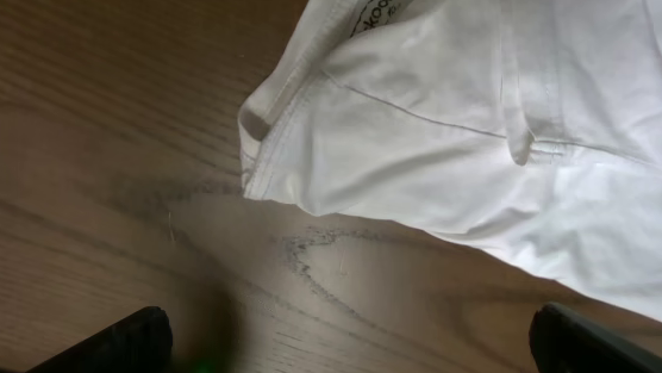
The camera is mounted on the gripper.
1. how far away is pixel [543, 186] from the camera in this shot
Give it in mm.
212 millimeters
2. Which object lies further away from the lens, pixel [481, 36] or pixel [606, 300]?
pixel [606, 300]
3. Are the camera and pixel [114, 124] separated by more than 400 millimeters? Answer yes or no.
no
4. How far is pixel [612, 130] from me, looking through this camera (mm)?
191 millimeters
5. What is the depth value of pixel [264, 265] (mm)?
247 millimeters
